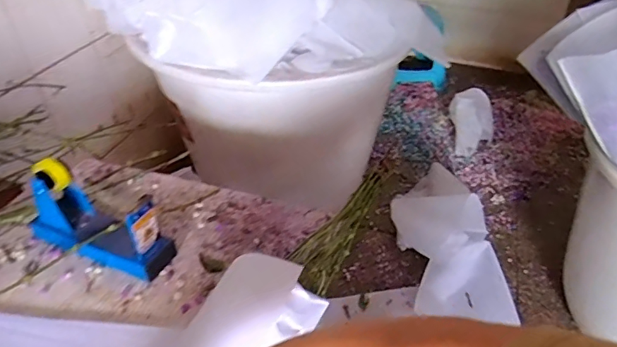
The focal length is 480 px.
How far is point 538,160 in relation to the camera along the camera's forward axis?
2040mm

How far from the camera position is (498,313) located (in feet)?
4.496

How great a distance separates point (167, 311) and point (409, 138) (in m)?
1.655

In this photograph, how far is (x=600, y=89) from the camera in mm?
854

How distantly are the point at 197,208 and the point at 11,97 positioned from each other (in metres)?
0.627

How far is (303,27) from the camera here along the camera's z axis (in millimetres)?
1125

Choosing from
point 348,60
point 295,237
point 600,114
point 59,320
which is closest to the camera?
point 59,320

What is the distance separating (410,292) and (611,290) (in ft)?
1.765

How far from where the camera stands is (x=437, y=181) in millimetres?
1770

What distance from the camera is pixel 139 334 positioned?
0.583 m

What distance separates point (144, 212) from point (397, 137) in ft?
5.378

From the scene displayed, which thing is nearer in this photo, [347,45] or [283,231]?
[283,231]

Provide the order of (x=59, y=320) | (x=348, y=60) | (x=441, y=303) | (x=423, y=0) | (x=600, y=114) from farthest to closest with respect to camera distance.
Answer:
(x=423, y=0)
(x=441, y=303)
(x=348, y=60)
(x=600, y=114)
(x=59, y=320)

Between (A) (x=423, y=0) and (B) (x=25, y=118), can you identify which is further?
(A) (x=423, y=0)

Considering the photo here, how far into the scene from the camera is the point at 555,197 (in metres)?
1.725

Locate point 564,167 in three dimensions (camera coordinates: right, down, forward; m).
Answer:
(1.091, -0.024, 1.973)

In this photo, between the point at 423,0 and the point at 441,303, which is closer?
the point at 441,303

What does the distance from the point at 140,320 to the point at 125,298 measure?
0.043 m

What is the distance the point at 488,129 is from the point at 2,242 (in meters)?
1.888

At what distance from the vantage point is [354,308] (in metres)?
1.366

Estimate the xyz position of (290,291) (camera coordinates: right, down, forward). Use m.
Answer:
(-0.019, 0.128, 0.521)

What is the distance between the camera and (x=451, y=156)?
6.637 feet

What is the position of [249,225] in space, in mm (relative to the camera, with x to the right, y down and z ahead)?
(-92, 82, 759)
